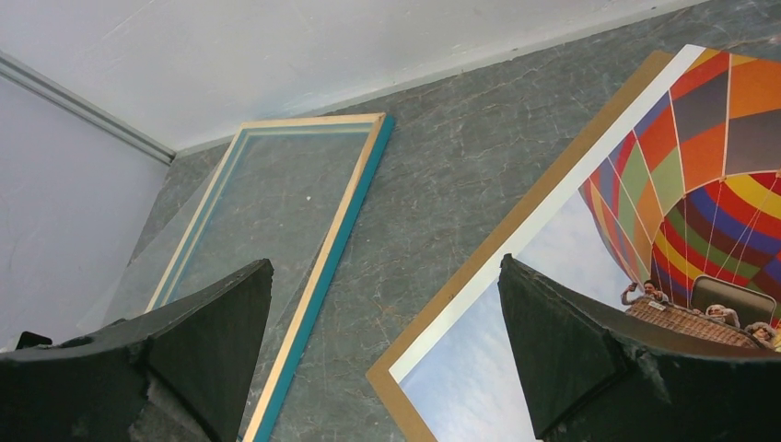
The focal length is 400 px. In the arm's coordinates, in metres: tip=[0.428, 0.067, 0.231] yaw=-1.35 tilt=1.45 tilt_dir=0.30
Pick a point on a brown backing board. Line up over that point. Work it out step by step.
Brown backing board: at (400, 407)
Going straight down, the gripper lands at: (529, 365)
Offset right in the image ≈ -0.118 m
Offset up in the image ≈ -0.023 m
Image right, in the arm's axes = (cos(yaw), sin(yaw)) = (cos(-1.35), sin(-1.35)) = (0.219, -0.976)
Image up, in the arm's axes = (-sin(yaw), cos(yaw)) = (0.976, 0.219)
Move = offset right * image right + offset up * image up = -0.118 * (0.219, -0.976) + (-0.023) * (0.976, 0.219) = (-0.048, 0.110) m
Goal = tip + move = (0.428, 0.067) + (-0.048, 0.110) = (0.380, 0.177) m
Length of the move = sqrt((-0.048)^2 + 0.110^2) = 0.120 m
Already lined up (within 0.02 m)? 0.120 >= 0.02, so no
